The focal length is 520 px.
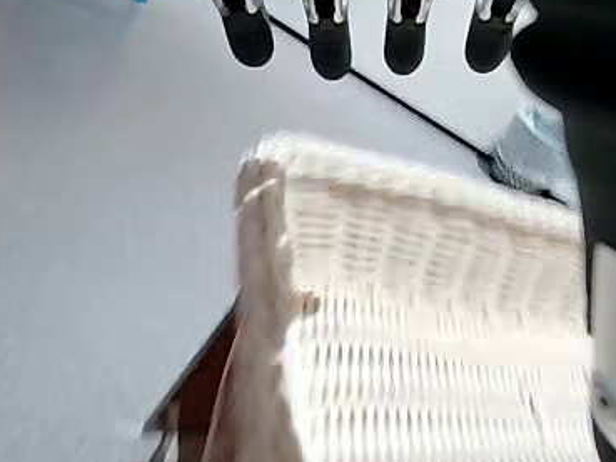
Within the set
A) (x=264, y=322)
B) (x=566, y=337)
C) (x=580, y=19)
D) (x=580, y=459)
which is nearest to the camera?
(x=580, y=19)

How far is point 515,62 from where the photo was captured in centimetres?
6.6

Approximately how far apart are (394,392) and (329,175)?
0.11 m

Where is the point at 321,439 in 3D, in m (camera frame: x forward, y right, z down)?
(0.209, 0.006, 0.082)

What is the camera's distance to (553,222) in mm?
333

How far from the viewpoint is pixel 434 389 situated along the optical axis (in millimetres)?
252

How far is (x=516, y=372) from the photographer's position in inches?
11.20

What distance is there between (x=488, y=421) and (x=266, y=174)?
0.16 m

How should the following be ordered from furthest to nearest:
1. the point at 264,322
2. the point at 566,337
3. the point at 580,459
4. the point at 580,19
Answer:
the point at 566,337 → the point at 580,459 → the point at 264,322 → the point at 580,19

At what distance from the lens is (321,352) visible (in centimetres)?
23.9

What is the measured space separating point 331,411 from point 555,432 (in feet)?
0.42

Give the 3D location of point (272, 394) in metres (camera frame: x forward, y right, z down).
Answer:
(0.153, -0.010, 0.047)

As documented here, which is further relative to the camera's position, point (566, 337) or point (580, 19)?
point (566, 337)

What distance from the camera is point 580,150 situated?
6.3 centimetres

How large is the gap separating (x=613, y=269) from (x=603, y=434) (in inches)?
1.42

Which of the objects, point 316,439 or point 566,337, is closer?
point 316,439

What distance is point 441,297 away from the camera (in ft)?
0.98

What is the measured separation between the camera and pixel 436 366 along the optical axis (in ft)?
0.86

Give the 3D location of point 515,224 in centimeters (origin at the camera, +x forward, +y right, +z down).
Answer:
(31.9, 12.9, -0.4)

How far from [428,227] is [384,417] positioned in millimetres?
114

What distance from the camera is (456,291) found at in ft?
1.01

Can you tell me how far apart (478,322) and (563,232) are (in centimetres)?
9.4

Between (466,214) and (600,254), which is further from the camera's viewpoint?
(466,214)
